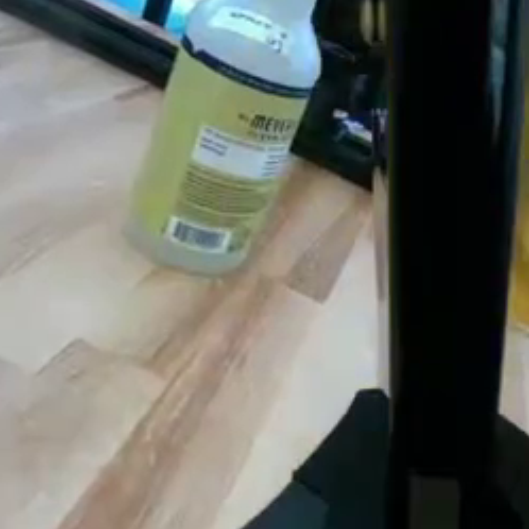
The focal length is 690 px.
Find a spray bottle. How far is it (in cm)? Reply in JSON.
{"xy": [249, 58], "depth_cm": 31.2}
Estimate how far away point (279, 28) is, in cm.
31.2
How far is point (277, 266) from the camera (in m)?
0.436
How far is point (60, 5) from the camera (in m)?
0.600
